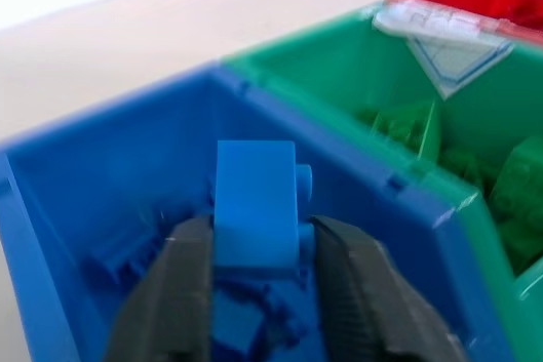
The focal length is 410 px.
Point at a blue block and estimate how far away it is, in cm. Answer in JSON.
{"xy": [255, 217], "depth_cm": 9.4}
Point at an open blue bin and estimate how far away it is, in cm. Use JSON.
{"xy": [20, 213], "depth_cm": 14.5}
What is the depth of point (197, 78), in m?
0.194
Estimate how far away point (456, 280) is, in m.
0.116
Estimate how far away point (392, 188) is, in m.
0.130
